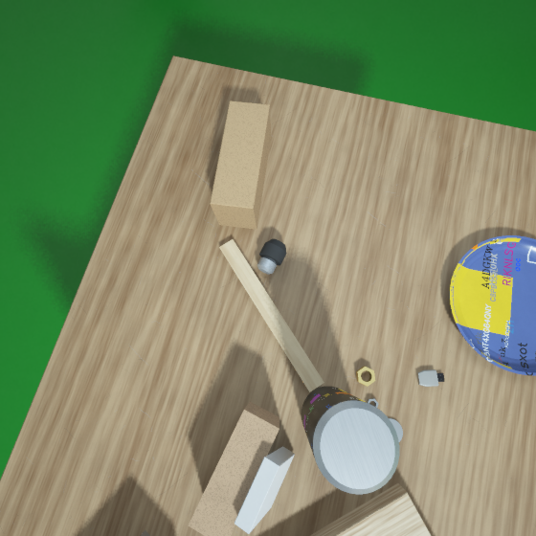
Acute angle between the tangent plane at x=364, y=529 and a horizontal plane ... 0 deg
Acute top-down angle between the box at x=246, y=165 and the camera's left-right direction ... 82 deg
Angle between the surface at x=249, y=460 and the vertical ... 90 deg
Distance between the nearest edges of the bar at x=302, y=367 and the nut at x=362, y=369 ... 33 millimetres
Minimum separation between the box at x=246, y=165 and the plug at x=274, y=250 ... 22 millimetres
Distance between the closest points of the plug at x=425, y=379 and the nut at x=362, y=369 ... 43 millimetres
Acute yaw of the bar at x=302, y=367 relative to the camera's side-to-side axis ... 58 deg
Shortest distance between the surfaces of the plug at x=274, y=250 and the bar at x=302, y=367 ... 6 millimetres
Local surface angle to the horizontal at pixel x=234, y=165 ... 0 deg
